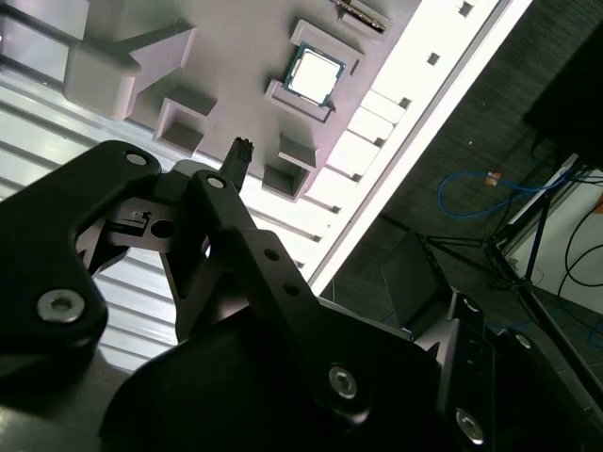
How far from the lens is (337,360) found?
2.65 inches

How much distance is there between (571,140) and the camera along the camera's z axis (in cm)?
104.5

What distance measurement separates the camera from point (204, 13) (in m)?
0.277

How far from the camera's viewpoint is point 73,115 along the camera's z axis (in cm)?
32.7

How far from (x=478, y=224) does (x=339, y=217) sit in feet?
3.939

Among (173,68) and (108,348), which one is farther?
(108,348)

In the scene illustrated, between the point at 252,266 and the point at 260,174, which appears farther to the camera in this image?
the point at 260,174

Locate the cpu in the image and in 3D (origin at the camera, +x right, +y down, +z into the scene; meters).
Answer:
(316, 74), at (0.012, -0.116, 0.288)

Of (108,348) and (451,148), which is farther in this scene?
(451,148)

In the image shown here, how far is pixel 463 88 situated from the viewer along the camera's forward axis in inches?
12.31

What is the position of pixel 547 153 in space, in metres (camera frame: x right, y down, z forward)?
(0.836, -0.237, 1.246)

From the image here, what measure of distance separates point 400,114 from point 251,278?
0.287m

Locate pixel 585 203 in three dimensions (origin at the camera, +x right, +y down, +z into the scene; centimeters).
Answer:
(92.7, -6.6, 119.8)

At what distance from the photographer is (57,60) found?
0.990 feet

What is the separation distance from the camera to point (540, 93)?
3.736ft

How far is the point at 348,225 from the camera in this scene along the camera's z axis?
394 mm

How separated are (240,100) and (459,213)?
125.0cm

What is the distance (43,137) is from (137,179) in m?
0.317
